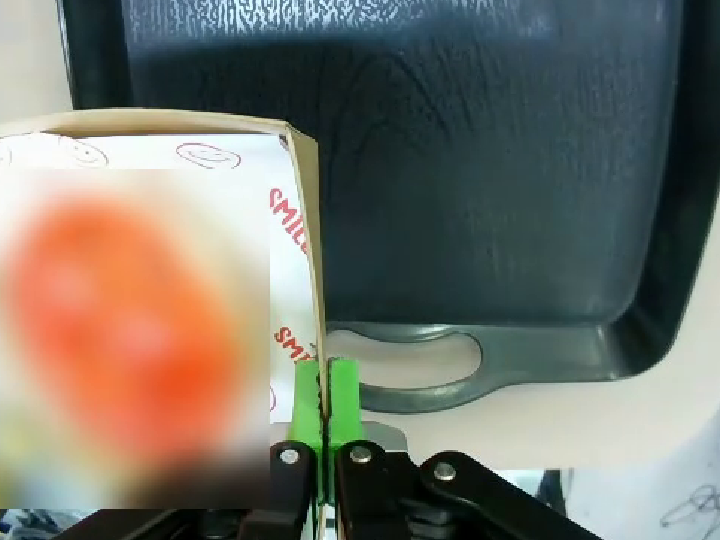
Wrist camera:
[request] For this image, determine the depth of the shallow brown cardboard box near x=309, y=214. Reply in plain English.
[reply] The distance from the camera to the shallow brown cardboard box near x=309, y=214 is 0.136 m.
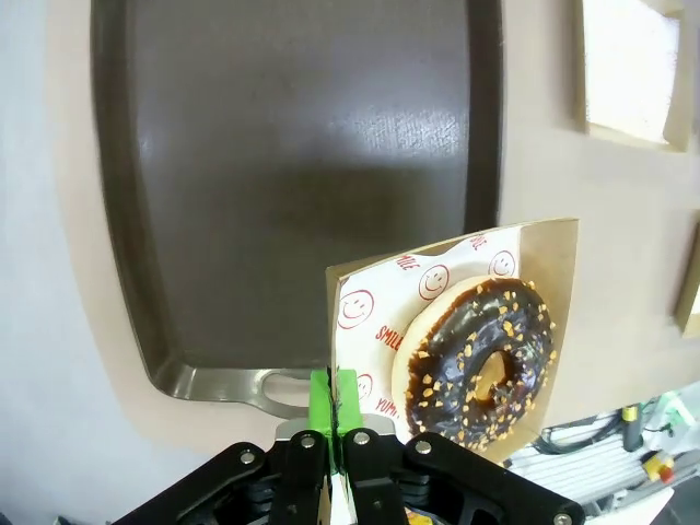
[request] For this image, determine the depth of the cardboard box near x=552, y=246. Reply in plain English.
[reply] The distance from the camera to the cardboard box near x=552, y=246 is 0.174 m.
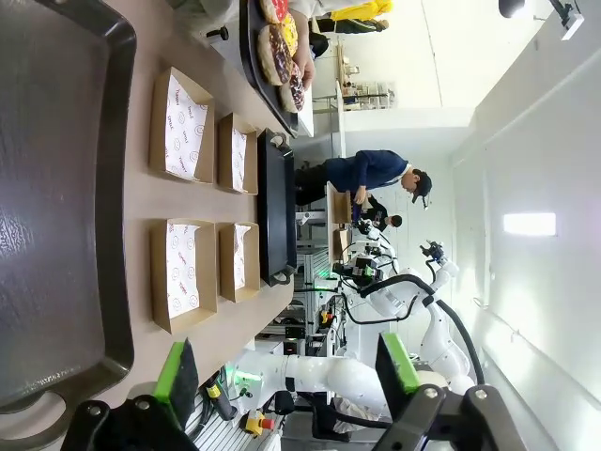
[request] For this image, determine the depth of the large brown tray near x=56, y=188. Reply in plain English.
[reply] The distance from the camera to the large brown tray near x=56, y=188 is 0.259 m.
